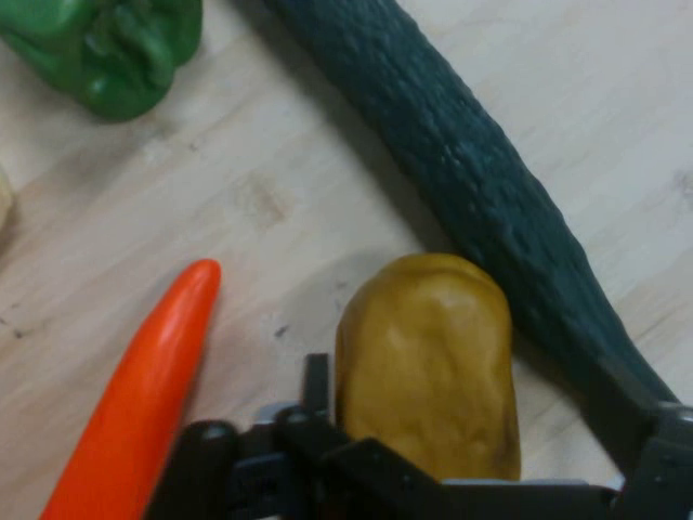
Depth estimate for the point at (386, 38), please. Measure in mm. Don't use digits.
Two hundred seventeen millimetres
What's the z-distance of the point at (233, 205) from the camera, in mm? Don't use digits.
Two hundred forty-eight millimetres
what depth is the point at (218, 48) at
Measure in mm. Don't use digits.
Two hundred fifty-nine millimetres
Is it more than 100 millimetres from the camera to the point at (125, 24)?
Yes
What's the distance from my viewpoint to the point at (453, 44), in mm? Don't use digits.
Two hundred fifty-three millimetres
